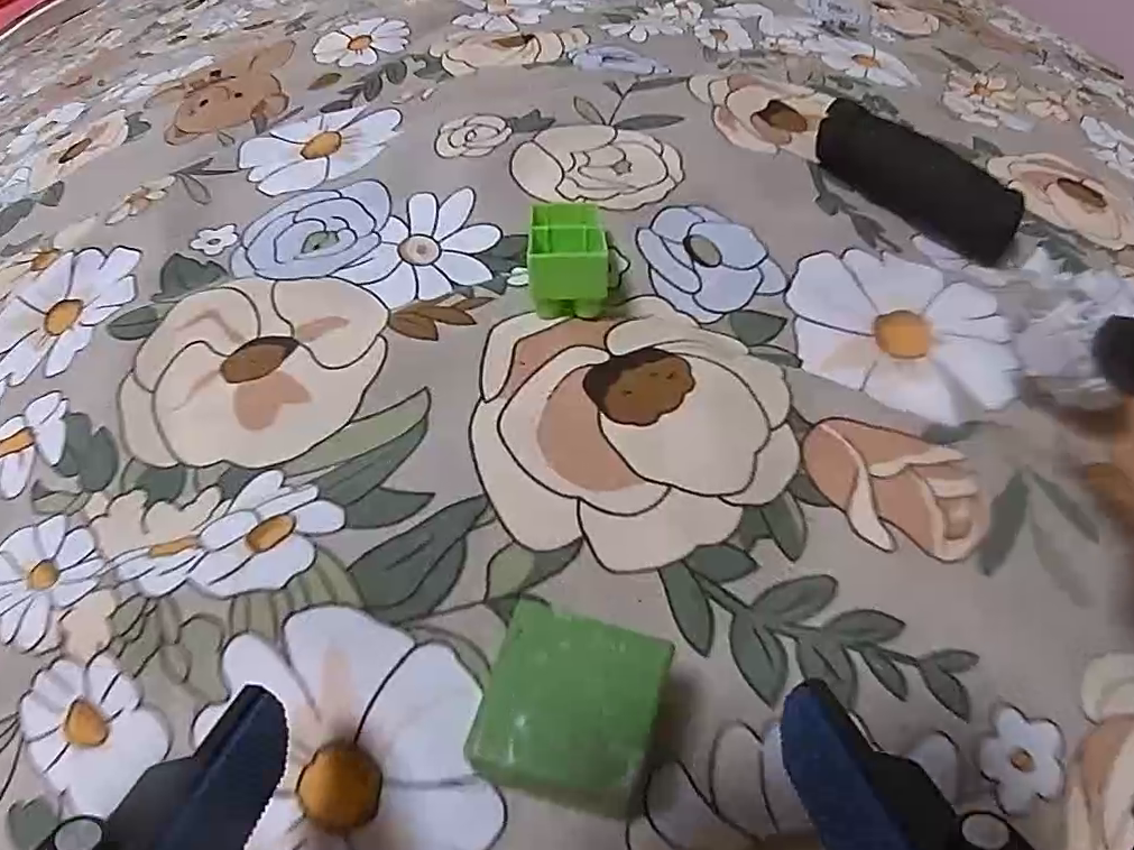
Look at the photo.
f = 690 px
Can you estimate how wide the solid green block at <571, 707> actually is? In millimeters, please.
29mm.
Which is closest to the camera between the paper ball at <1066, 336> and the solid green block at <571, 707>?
The solid green block.
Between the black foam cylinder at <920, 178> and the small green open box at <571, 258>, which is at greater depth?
The black foam cylinder.
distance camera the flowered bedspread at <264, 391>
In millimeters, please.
182mm.
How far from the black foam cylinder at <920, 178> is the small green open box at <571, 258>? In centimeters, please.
14.5cm.
